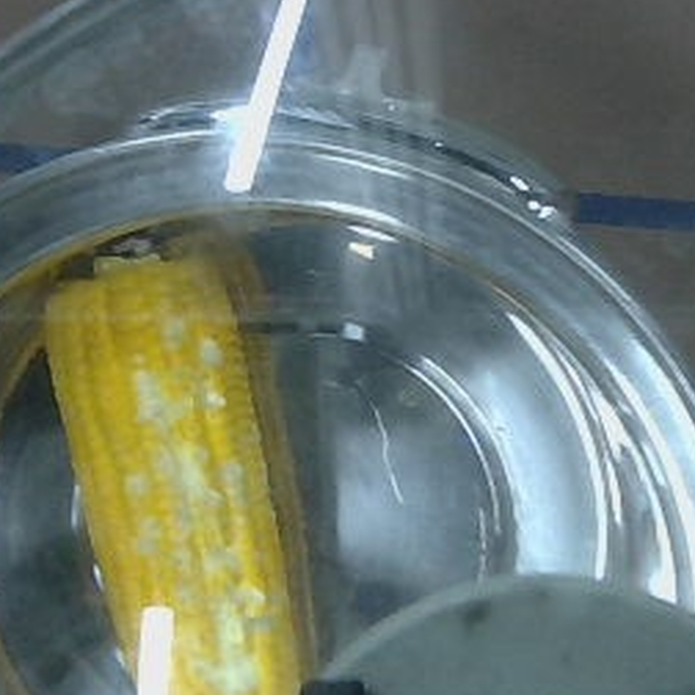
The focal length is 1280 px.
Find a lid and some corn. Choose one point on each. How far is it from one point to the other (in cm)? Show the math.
Lid: at (657, 246), depth ≈ 43.0 cm
Corn: at (150, 368), depth ≈ 30.3 cm
Difference in the image plane ≈ 14.4 cm
Depth difference = 43.0 - 30.3 = 12.7 cm
Straight-line distance = sqrt(difference in the image plane^2 + depth difference^2) = sqrt(14.4^2 + 12.7^2) = 19.2 cm
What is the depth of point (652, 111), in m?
0.42
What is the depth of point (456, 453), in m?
0.33
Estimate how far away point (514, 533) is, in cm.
34.1
